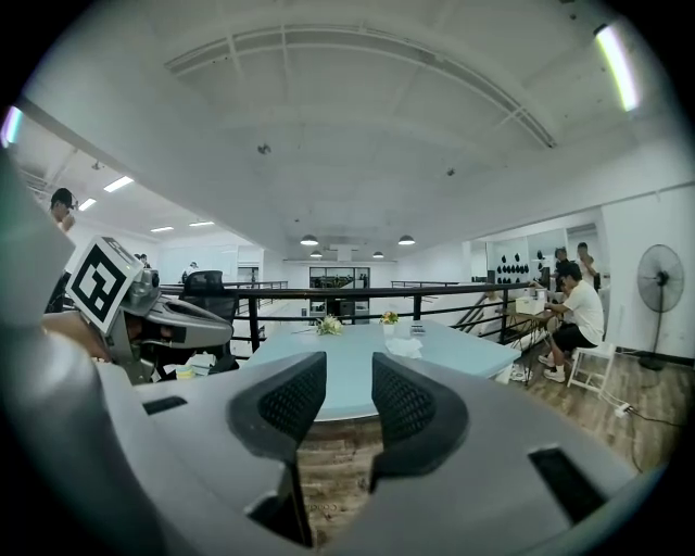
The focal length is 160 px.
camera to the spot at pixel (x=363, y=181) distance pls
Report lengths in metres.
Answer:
3.60 meters
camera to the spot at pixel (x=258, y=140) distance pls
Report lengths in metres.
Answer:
2.13 meters
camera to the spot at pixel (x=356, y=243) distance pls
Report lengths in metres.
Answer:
7.01 meters
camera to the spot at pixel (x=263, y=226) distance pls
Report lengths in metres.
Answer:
4.31 meters
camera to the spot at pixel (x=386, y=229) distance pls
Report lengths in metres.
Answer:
6.22 meters
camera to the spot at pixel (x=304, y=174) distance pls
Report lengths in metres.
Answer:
3.22 meters
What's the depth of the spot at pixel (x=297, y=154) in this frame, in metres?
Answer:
2.63 meters
